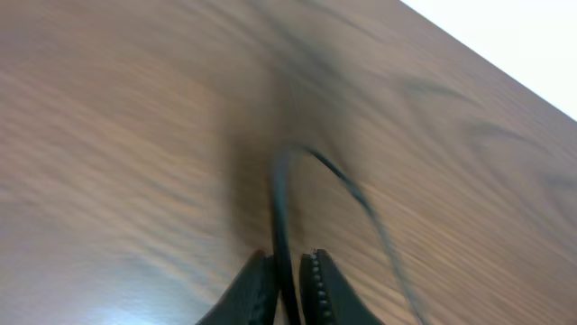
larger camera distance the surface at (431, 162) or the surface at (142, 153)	The surface at (431, 162)
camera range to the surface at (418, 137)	29 cm
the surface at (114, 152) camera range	22 cm
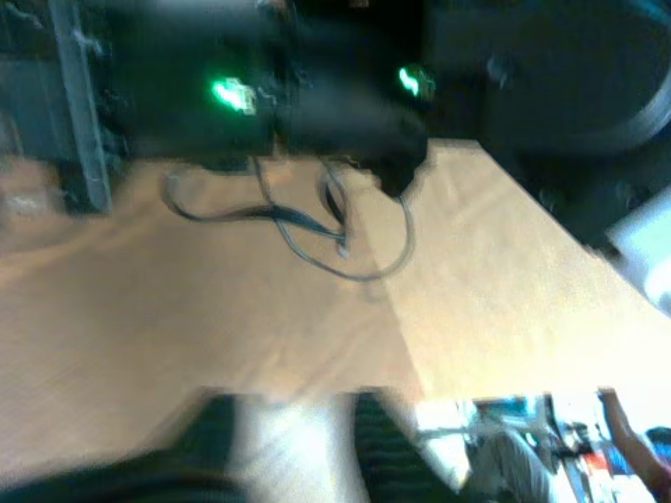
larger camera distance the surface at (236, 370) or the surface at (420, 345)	The surface at (420, 345)
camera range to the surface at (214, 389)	38 cm
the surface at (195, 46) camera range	13 cm
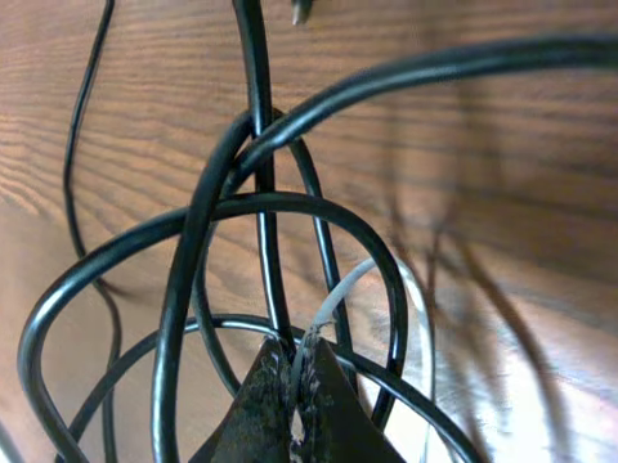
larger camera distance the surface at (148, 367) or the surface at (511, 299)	The surface at (148, 367)
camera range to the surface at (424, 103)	15 cm
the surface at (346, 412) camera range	6 cm
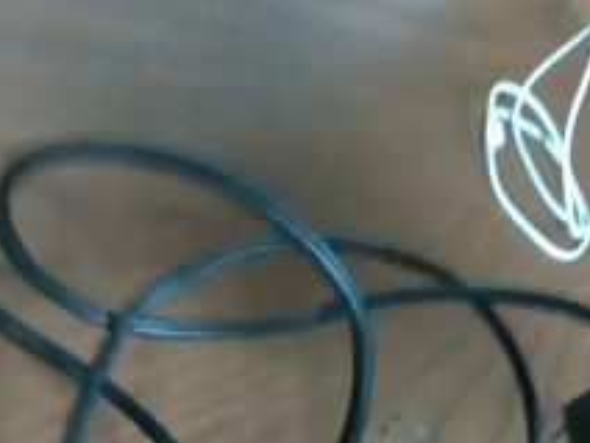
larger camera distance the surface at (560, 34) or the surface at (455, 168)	The surface at (560, 34)
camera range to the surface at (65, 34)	33 cm
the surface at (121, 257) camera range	29 cm
